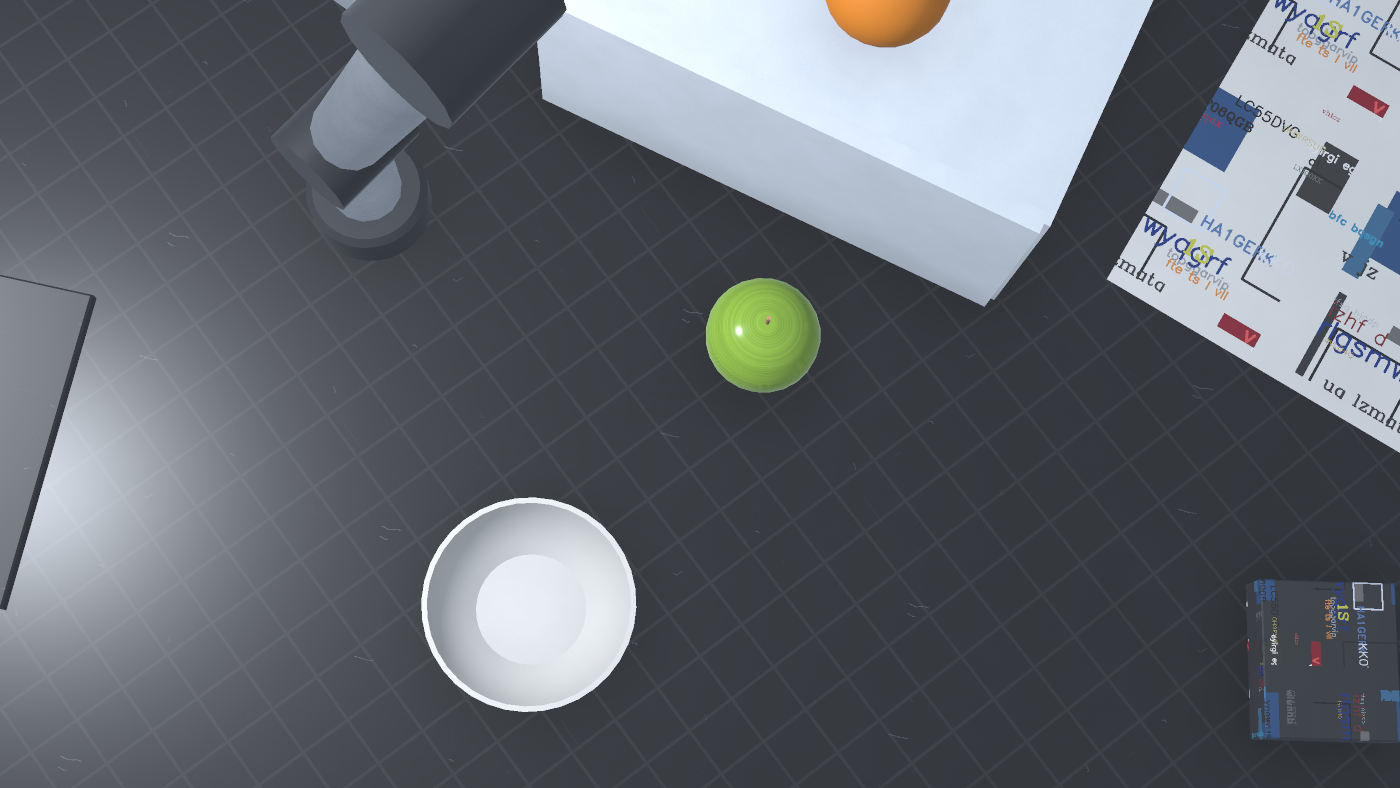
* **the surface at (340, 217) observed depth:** 1119 millimeters.
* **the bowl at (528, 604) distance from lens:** 1110 millimeters.
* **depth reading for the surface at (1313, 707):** 1094 millimeters.
